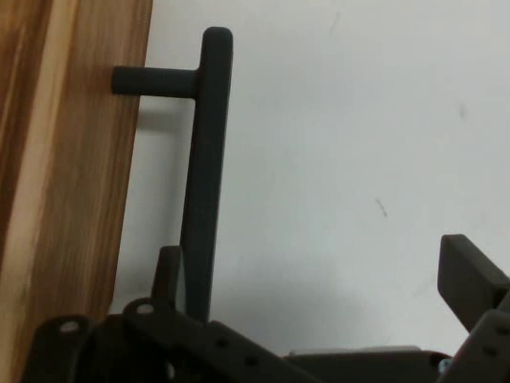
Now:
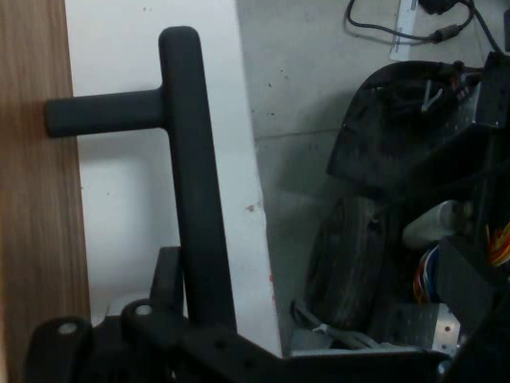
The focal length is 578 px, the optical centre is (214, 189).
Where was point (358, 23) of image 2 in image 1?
out of view
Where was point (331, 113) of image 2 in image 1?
out of view
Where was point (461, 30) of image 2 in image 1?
out of view
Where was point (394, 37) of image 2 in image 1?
out of view
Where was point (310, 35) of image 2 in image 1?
out of view
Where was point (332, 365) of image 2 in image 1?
on the gripper
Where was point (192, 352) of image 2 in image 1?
on the gripper
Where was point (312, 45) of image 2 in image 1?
out of view
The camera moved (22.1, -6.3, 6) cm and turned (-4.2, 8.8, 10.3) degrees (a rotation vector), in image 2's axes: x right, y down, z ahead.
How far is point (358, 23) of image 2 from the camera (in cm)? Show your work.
In image 1: out of view, so can't triangulate
Estimated depth ≈ 110.6 cm
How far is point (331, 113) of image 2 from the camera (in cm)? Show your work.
In image 1: out of view, so can't triangulate
Estimated depth ≈ 107.4 cm
